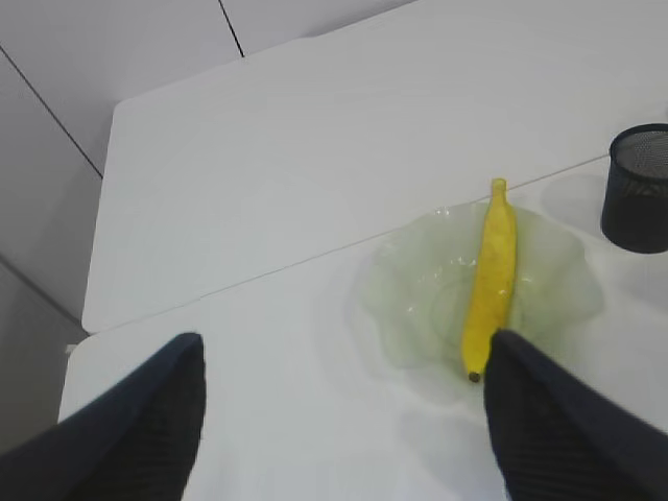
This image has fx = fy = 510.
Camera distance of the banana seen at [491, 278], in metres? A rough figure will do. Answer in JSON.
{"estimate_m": 0.52}
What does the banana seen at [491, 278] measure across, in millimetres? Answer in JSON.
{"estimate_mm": 39}
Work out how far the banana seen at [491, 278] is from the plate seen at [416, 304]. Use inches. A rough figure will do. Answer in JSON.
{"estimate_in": 3}
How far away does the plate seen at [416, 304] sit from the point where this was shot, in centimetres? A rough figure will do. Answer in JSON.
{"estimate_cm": 55}
